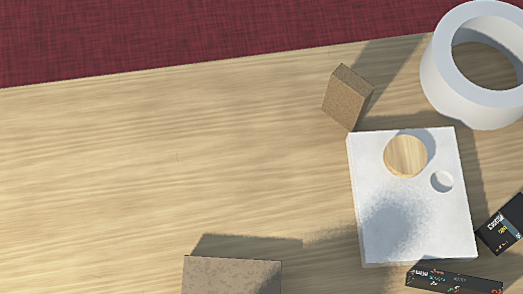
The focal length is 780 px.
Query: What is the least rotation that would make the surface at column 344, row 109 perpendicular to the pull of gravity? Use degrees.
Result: 90°
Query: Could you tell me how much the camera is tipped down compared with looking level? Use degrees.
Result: 68°
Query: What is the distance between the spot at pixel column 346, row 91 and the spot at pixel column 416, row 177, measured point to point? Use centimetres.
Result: 9.8 cm
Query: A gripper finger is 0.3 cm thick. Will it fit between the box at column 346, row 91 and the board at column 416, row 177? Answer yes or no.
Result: yes
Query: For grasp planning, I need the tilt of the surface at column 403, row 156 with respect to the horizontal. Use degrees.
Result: 0°
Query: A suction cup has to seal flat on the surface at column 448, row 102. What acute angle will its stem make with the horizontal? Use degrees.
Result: 0°
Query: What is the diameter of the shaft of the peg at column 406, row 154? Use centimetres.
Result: 3.7 cm
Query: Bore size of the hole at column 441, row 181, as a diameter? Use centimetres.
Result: 2.1 cm
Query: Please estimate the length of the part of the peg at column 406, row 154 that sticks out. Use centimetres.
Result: 1.0 cm
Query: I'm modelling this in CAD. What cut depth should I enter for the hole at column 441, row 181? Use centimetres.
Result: 0.7 cm
